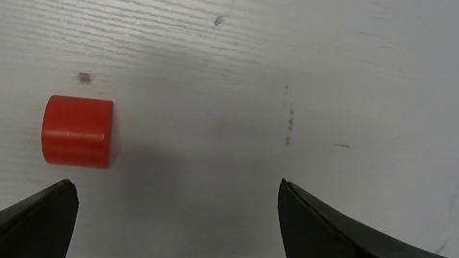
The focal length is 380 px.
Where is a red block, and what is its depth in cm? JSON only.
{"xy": [79, 131], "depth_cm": 18.1}
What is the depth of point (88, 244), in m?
0.212
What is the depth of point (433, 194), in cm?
22.1
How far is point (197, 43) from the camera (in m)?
0.190
